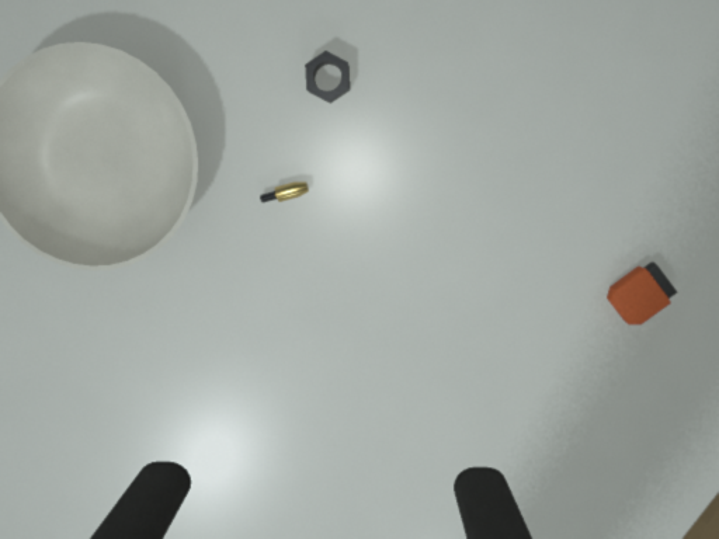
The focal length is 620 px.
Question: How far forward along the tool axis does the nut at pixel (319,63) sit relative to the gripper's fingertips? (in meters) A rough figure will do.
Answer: 0.23 m more.

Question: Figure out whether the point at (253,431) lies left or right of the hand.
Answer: Left.

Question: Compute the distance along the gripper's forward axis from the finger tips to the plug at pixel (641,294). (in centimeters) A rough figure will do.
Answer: About 23 cm.

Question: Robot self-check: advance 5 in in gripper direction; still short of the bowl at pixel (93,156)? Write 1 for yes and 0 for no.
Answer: 1

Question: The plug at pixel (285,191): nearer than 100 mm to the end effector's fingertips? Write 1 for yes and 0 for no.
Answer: 0

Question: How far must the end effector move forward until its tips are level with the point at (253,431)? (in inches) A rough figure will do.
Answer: Looks like 10 in.

